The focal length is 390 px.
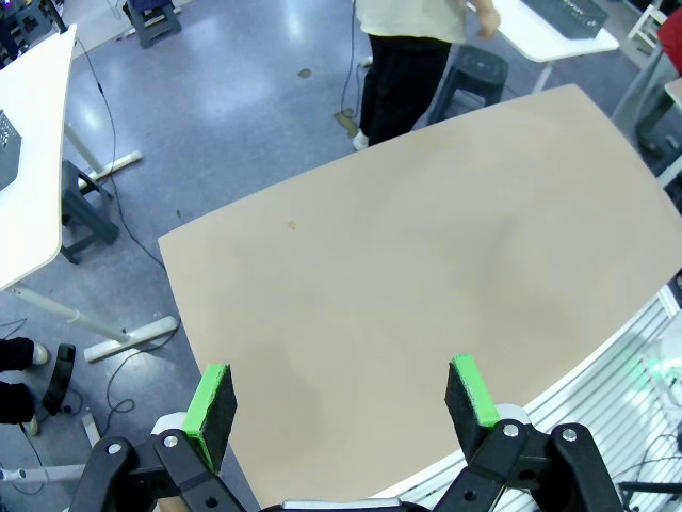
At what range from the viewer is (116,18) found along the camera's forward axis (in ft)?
8.014

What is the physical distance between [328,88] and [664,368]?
2.085 metres

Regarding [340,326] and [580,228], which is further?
[580,228]

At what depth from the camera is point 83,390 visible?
1438mm

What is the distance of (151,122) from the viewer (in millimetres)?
2035

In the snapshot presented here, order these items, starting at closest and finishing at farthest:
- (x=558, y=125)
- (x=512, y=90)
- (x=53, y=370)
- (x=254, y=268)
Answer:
(x=254, y=268) < (x=558, y=125) < (x=53, y=370) < (x=512, y=90)

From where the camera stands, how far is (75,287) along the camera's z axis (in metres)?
1.645

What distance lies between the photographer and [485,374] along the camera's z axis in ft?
2.040

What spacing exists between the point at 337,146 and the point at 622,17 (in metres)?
3.803

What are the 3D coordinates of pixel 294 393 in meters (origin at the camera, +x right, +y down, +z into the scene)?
(-0.074, 0.215, 0.614)

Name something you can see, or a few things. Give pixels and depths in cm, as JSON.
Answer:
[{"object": "tan table", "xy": [426, 277], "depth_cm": 69.1}]

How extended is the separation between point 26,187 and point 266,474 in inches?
37.97

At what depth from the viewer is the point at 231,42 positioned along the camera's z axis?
2299 mm

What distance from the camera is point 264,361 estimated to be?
25.00 inches

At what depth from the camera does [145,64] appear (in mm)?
2264

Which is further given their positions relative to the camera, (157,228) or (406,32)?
(157,228)

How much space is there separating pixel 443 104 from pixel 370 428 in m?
1.656

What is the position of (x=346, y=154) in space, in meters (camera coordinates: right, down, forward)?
(0.038, -0.551, 1.903)
